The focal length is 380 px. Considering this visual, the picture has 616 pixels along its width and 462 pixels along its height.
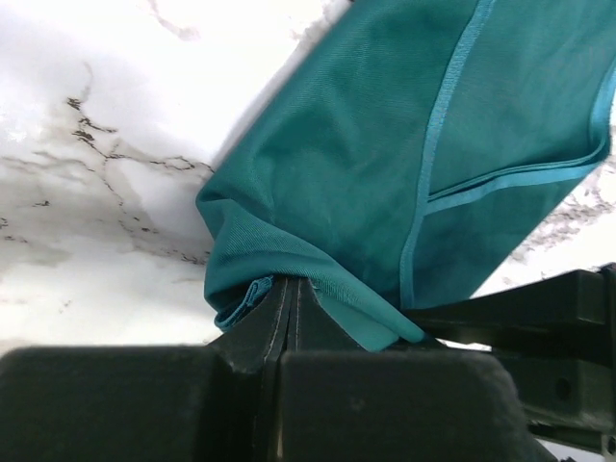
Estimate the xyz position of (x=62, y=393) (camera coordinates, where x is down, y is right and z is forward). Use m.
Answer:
(0.013, -0.021, 0.031)

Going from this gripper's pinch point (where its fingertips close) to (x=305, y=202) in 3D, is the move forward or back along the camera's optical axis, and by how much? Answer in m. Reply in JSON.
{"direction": "forward", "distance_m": 0.023}

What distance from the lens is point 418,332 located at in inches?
8.07

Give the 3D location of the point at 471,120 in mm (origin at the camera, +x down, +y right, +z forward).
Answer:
(-62, 87, 202)

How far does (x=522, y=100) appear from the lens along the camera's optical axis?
21.4 centimetres

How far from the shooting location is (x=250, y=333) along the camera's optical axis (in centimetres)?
8.7

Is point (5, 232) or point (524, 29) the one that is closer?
point (5, 232)

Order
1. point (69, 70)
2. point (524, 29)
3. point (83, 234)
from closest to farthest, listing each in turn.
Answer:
point (69, 70) → point (83, 234) → point (524, 29)

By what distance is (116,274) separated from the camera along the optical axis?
0.15 meters

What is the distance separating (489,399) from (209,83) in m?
0.13

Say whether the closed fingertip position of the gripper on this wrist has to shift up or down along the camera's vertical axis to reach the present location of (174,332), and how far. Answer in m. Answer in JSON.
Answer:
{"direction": "down", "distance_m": 0.026}

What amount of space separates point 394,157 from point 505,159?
94 mm

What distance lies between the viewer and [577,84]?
23.4cm

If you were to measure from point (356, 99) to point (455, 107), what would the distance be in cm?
6.6

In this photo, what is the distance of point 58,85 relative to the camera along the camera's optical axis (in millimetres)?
111

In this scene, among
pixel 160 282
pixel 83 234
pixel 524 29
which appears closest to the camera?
pixel 83 234

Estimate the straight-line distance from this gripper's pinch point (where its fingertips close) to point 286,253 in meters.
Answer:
0.01

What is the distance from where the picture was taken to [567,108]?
240 mm

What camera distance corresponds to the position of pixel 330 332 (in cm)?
8.7

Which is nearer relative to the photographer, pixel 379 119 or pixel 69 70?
pixel 69 70

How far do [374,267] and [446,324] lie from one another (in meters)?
0.05

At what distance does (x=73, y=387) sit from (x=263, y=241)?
11.4 centimetres

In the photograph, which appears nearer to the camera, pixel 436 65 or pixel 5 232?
pixel 5 232

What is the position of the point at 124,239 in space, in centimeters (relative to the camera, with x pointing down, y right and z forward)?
(0.1, -7.1, 14.2)

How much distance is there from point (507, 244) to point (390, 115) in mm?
153

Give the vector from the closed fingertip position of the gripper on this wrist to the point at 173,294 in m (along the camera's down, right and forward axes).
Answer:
(0.007, -0.054, 0.015)

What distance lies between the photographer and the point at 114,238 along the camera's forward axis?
0.14m
